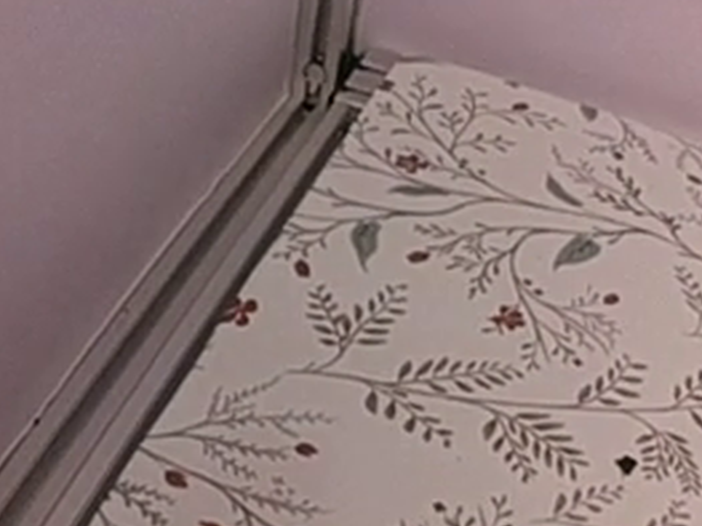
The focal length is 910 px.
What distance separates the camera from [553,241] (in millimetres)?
404

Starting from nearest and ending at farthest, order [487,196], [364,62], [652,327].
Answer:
[652,327] < [487,196] < [364,62]

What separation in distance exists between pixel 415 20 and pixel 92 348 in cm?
29.2

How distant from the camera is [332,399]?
0.319 metres

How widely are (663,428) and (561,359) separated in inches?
1.91

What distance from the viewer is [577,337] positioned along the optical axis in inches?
14.16

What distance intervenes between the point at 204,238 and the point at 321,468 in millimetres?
148

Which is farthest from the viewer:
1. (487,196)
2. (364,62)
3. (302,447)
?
(364,62)

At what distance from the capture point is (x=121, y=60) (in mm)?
325

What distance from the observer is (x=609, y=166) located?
1.510 ft

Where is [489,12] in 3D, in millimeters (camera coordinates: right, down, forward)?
(81, -146, 514)

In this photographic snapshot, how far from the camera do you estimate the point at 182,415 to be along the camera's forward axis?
0.997ft

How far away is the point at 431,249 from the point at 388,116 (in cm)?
10.6

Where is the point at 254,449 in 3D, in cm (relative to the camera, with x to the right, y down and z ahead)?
(-3.2, 6.2, 29.8)

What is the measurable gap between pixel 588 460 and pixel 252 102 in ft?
0.900

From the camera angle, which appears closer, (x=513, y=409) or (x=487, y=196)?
(x=513, y=409)

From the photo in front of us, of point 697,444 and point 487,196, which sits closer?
point 697,444

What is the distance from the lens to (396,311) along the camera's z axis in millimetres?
357

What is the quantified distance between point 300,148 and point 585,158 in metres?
0.157

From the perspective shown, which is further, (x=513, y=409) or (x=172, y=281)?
(x=172, y=281)

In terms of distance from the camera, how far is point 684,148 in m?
0.486

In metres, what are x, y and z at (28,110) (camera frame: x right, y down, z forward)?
(-0.102, -0.047, 0.273)

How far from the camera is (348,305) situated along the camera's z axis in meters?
0.356
